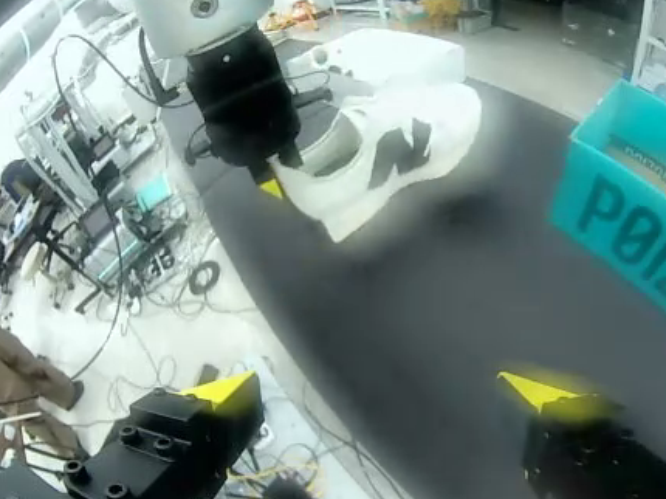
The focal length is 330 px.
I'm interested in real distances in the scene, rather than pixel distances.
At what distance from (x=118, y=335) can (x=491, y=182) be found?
6.557ft

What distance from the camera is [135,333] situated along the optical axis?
155.8 centimetres

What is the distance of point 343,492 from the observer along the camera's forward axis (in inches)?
31.82

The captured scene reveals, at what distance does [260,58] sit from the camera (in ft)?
0.68

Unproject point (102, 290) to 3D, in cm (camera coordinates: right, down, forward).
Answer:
(-153.5, 24.9, 176.1)

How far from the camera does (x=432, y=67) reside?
0.62m

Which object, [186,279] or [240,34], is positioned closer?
[240,34]

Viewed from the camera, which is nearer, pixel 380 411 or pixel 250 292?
pixel 380 411

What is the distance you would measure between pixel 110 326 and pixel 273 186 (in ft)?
6.38

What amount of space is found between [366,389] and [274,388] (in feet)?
2.74

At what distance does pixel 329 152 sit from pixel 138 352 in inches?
65.68

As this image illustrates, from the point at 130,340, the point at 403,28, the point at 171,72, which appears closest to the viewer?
the point at 130,340

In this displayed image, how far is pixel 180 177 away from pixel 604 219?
258.1 cm

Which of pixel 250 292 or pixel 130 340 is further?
pixel 130 340

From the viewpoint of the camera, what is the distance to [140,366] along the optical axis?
4.662 feet

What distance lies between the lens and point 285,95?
22.3cm

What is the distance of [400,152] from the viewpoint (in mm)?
351

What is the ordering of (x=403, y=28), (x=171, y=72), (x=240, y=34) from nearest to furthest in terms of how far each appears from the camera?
(x=240, y=34) < (x=171, y=72) < (x=403, y=28)

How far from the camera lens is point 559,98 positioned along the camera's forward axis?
69.22 inches

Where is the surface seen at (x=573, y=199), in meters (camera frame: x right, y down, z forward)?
(0.312, -0.070, 0.341)

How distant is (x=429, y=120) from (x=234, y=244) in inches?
15.25

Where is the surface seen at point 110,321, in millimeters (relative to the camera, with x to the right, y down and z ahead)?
(-1419, 427, 1680)

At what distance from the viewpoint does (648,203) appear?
23.4 centimetres
